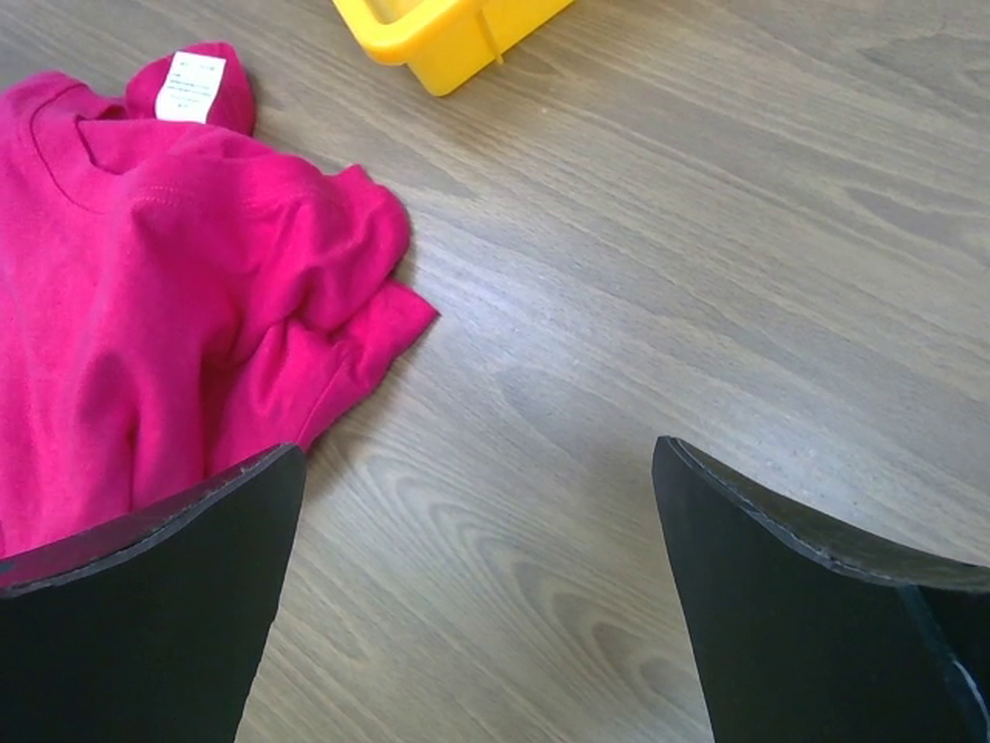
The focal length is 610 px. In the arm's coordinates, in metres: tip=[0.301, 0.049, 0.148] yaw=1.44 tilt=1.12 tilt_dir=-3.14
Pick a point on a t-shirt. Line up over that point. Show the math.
T-shirt: pixel (201, 302)
Spot straight below the gripper: (563, 482)
Gap right in the picture ≈ -0.145 m
Gap up in the picture ≈ 0.077 m
Picture right, in the arm's axes = (cos(yaw), sin(yaw)) = (cos(1.44), sin(1.44)) = (0.130, 0.991)
Picture up, in the arm's axes = (-sin(yaw), cos(yaw)) = (-0.991, 0.130)
Move = gap right × picture right + gap up × picture up = -0.145 × (0.130, 0.991) + 0.077 × (-0.991, 0.130) = (-0.095, -0.134) m
New position = tip + move = (0.301, 0.049) + (-0.095, -0.134) = (0.206, -0.085) m
Distance to move = √((-0.095)² + (-0.134)²) = 0.164 m
Lined up before moving (within 0.02 m)? 0.164 ≥ 0.02, so no
